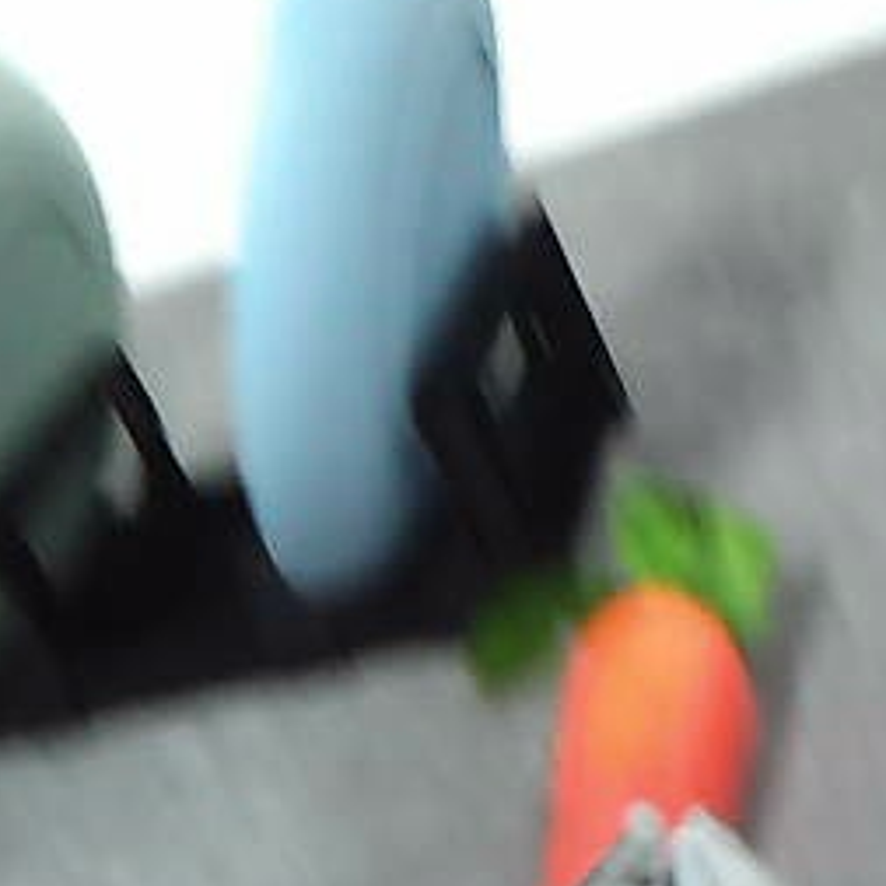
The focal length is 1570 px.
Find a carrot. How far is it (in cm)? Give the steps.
Position in the image: (656, 705)
Opposite edges: (554, 745), (752, 770)
Size in the image = √((752 − 554)² + (770 − 745)²) = 200 px
True size ≈ 4.5 cm
Depth = focal length × true size ÷ size in the image = 1570 × 4.5 ÷ 200 = 35.3 cm
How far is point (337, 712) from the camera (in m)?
0.448
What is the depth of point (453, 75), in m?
0.410
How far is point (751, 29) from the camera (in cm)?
74.1
